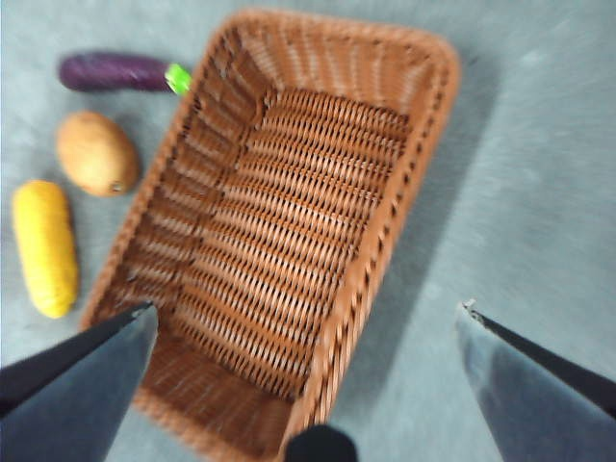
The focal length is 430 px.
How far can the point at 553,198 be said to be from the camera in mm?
286

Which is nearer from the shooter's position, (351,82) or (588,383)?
(588,383)

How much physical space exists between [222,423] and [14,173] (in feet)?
1.73

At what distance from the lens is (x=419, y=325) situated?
29.6cm

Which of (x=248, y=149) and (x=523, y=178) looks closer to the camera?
(x=523, y=178)

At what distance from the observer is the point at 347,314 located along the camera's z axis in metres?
0.23

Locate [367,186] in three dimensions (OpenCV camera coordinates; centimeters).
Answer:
(3.8, -3.2, 32.0)

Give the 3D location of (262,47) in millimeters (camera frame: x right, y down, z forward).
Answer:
(-41, -142, 339)

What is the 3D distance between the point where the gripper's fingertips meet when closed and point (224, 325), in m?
0.21

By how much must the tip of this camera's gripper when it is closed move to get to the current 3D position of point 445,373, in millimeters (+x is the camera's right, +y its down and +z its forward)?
(85, 69, 151)

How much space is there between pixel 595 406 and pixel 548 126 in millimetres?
278

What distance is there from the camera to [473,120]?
31.5cm

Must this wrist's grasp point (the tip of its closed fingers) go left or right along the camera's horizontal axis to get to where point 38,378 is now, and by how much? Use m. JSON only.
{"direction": "left", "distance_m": 0.044}

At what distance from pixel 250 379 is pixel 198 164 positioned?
0.919 feet

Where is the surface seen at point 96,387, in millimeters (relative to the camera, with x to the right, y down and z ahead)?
(-41, 30, 82)

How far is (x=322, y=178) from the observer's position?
33.4 cm

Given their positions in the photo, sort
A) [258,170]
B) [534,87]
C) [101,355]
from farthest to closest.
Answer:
[258,170] > [534,87] > [101,355]

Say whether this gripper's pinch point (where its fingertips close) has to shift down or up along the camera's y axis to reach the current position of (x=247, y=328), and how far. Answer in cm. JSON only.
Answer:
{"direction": "down", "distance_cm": 4.8}

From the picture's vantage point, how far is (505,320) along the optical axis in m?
0.28

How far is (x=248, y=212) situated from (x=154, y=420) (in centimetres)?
29.9

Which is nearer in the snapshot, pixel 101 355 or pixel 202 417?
pixel 202 417

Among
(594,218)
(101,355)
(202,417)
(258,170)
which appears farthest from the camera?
(258,170)

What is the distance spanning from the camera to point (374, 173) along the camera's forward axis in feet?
1.06

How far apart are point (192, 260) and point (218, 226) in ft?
0.11

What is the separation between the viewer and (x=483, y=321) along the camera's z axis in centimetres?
10.0

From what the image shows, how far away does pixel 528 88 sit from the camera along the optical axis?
30.7 centimetres

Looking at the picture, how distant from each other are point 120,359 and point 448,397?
9.43 inches
